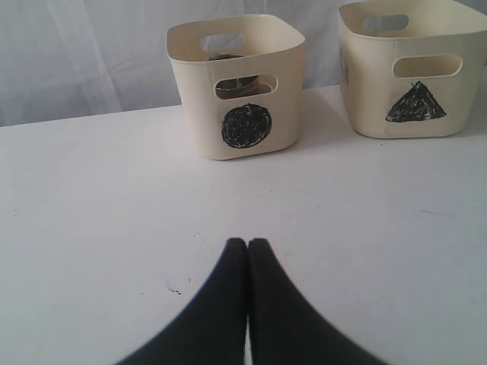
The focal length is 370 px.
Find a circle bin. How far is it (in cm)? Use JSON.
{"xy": [232, 125], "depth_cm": 48.7}
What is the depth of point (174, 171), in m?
0.517
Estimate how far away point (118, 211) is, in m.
0.449
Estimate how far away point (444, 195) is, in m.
0.419
